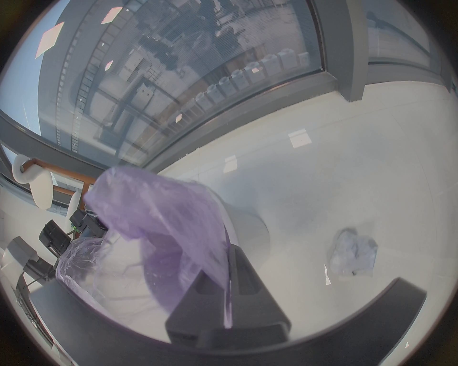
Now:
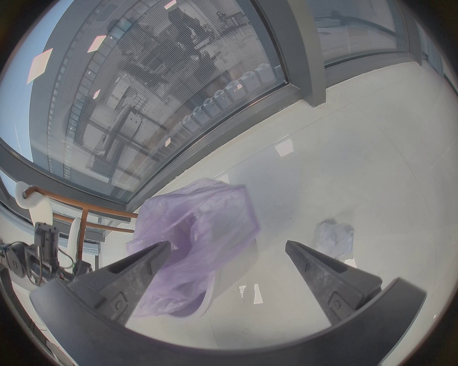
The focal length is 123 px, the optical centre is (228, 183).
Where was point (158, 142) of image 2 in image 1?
[169, 117]
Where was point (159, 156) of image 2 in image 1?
[168, 132]
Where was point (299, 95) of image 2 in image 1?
[335, 85]
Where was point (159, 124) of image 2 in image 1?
[172, 98]
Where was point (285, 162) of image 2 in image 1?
[314, 156]
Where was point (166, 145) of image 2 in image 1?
[176, 121]
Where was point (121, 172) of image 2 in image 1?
[128, 145]
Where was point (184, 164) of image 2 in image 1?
[197, 141]
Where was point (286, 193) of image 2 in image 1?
[310, 191]
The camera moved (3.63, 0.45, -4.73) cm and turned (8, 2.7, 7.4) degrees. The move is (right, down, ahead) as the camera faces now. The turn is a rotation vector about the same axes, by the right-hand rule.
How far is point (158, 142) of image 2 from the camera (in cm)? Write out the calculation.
Same point in image 1: (169, 117)
Lens distortion: too large to triangulate
Depth by eye ≈ 55.7 cm
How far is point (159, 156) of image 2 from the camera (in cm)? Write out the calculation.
Same point in image 1: (168, 132)
Lens distortion: too large to triangulate
Depth by eye ≈ 62.9 cm
